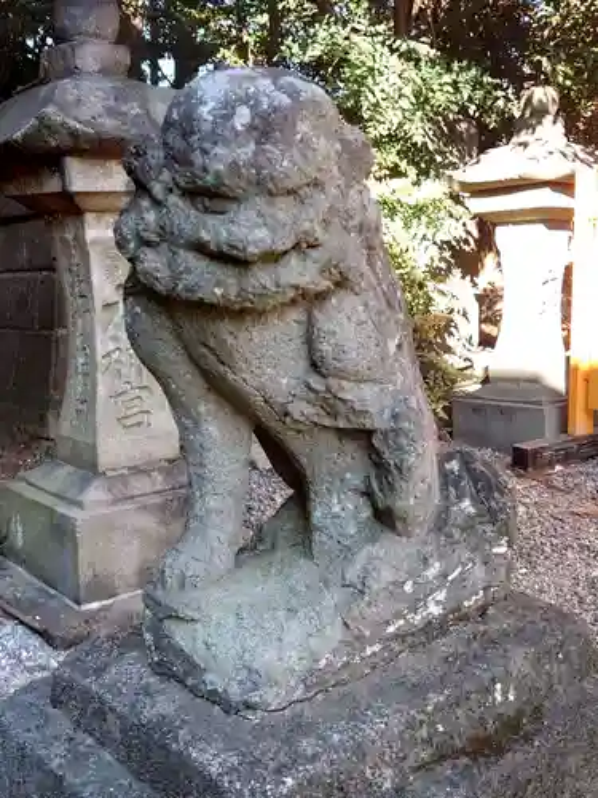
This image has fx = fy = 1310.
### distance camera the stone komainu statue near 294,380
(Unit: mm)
2144

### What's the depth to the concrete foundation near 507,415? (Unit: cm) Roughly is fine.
458

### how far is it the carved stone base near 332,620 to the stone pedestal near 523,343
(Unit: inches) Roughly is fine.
106

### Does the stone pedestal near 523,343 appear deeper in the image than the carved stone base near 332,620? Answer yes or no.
Yes

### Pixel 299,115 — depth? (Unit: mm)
2057

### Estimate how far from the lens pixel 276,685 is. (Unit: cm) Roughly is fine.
210

